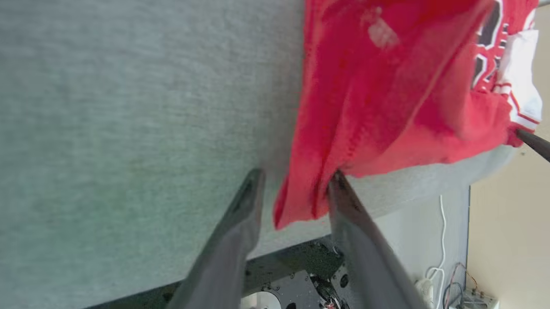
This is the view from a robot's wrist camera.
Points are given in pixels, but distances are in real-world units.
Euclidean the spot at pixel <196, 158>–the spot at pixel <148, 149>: 1.6 cm.
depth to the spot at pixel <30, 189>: 6.7 cm.
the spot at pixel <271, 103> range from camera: 9.8 cm.
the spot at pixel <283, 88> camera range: 9.9 cm.
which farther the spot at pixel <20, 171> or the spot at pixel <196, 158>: The spot at pixel <196, 158>.
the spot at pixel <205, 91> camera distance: 8.1 cm.
